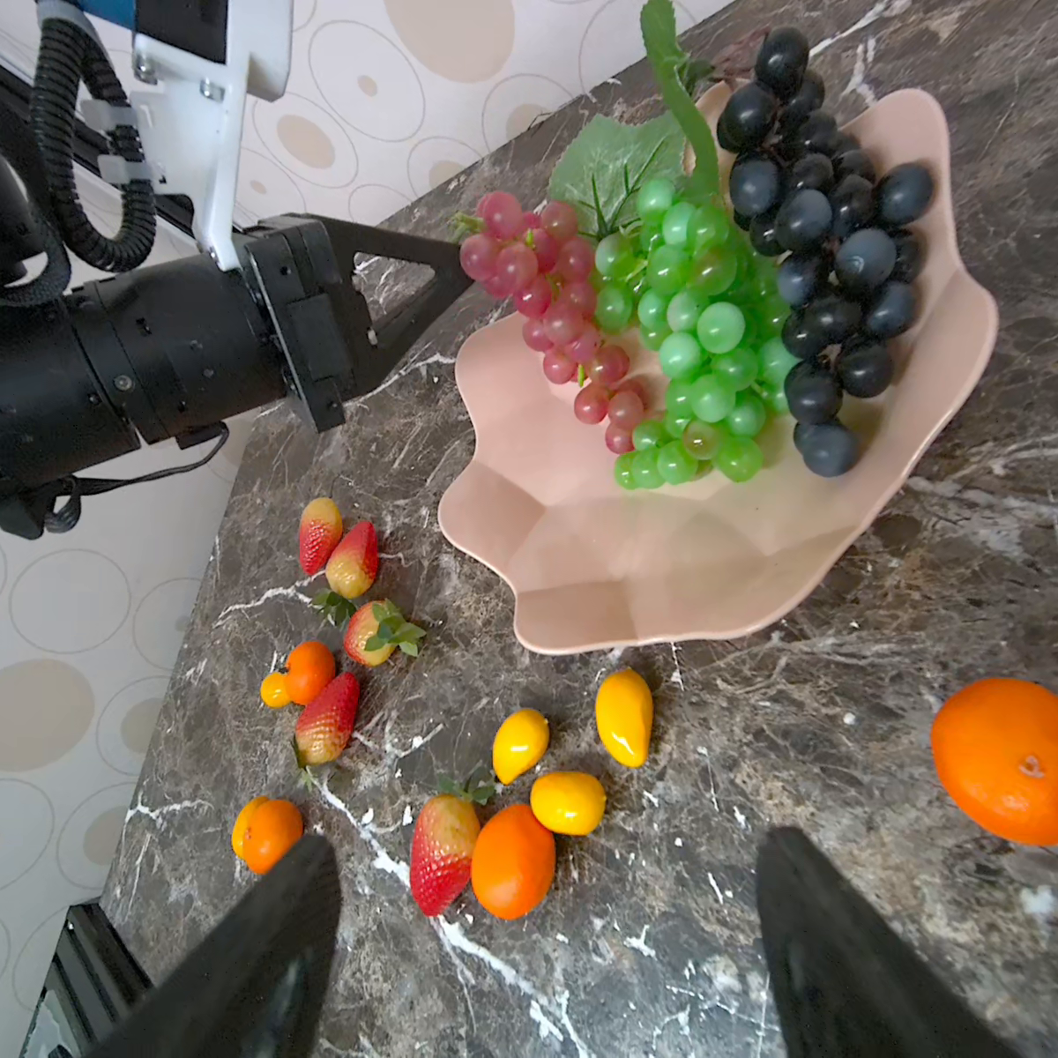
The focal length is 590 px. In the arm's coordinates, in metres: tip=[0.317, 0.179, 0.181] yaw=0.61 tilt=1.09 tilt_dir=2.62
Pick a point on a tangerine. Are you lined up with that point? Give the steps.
Tangerine: at (1023, 758)
Where the gripper would land, going straight down: (845, 848)
Error right in the picture ~ 0.061 m
Error up in the picture ~ 0.021 m
Picture right, in the arm's axes = (cos(yaw), sin(yaw)) = (cos(0.61), sin(0.61)) = (0.820, 0.573)
Picture up, in the arm's axes = (-sin(yaw), cos(yaw)) = (-0.573, 0.820)
Move = error right * picture right + error up * picture up = 0.061 * (0.820, 0.573) + 0.021 * (-0.573, 0.820) = (0.038, 0.052) m
New position = tip + move = (0.317, 0.179) + (0.038, 0.052) = (0.355, 0.231) m
Length of the move = sqrt(0.038**2 + 0.052**2) = 0.064 m
Lined up (within 0.02 m)? 0.064 >= 0.02, so no
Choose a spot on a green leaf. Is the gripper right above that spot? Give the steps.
Green leaf: at (700, 141)
Where the gripper would land, going straight down: (845, 848)
Error right in the picture ~ 0.028 m, ignoring height (the point only appears left of the landing spot because of the viewpoint)
Error up in the picture ~ 0.221 m
Picture right, in the arm's axes = (cos(yaw), sin(yaw)) = (cos(0.61), sin(0.61)) = (0.820, 0.573)
Picture up, in the arm's axes = (-sin(yaw), cos(yaw)) = (-0.573, 0.820)
Move = error right * picture right + error up * picture up = 0.028 * (0.820, 0.573) + 0.221 * (-0.573, 0.820) = (-0.104, 0.197) m
New position = tip + move = (0.317, 0.179) + (-0.104, 0.197) = (0.213, 0.376) m
Length of the move = sqrt((-0.104)**2 + 0.197**2) = 0.223 m
Lined up (within 0.02 m)? 0.223 >= 0.02, so no
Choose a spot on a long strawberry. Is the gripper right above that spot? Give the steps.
Long strawberry: at (330, 714)
Where the gripper would land, going straight down: (845, 848)
Error right in the picture ~ -0.304 m
Error up in the picture ~ 0.076 m
Picture right, in the arm's axes = (cos(yaw), sin(yaw)) = (cos(0.61), sin(0.61)) = (0.820, 0.573)
Picture up, in the arm's axes = (-sin(yaw), cos(yaw)) = (-0.573, 0.820)
Move = error right * picture right + error up * picture up = -0.304 * (0.820, 0.573) + 0.076 * (-0.573, 0.820) = (-0.293, -0.112) m
New position = tip + move = (0.317, 0.179) + (-0.293, -0.112) = (0.024, 0.067) m
Length of the move = sqrt((-0.293)**2 + (-0.112)**2) = 0.314 m
Lined up (within 0.02 m)? 0.314 >= 0.02, so no
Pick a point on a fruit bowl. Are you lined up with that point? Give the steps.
Fruit bowl: at (700, 560)
Where the gripper would land, going straight down: (845, 848)
Error right in the picture ~ -0.029 m
Error up in the picture ~ 0.104 m
Picture right, in the arm's axes = (cos(yaw), sin(yaw)) = (cos(0.61), sin(0.61)) = (0.820, 0.573)
Picture up, in the arm's axes = (-sin(yaw), cos(yaw)) = (-0.573, 0.820)
Move = error right * picture right + error up * picture up = -0.029 * (0.820, 0.573) + 0.104 * (-0.573, 0.820) = (-0.083, 0.069) m
New position = tip + move = (0.317, 0.179) + (-0.083, 0.069) = (0.234, 0.248) m
Length of the move = sqrt((-0.083)**2 + 0.069**2) = 0.108 m
Lined up (within 0.02 m)? 0.108 >= 0.02, so no
